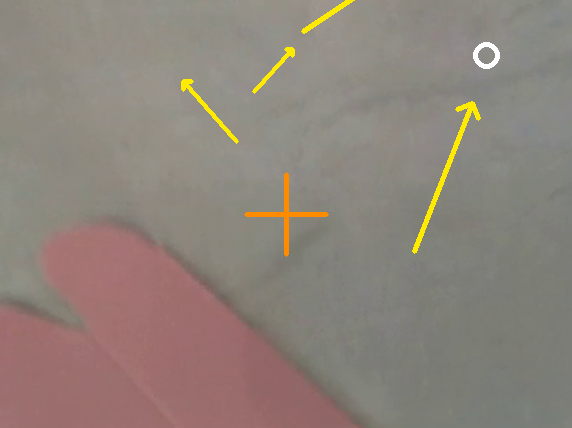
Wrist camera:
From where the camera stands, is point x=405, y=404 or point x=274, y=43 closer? Point x=405, y=404.
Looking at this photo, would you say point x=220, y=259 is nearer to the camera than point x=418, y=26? Yes.
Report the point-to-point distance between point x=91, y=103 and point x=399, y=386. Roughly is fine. 18 centimetres.
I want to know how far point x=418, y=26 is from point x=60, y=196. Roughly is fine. 17 centimetres.
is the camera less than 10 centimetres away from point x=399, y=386 No.
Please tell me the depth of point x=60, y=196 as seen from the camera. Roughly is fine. 28 centimetres.
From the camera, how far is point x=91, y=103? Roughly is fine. 30 centimetres.
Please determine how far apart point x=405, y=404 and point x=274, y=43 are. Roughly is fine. 17 centimetres.
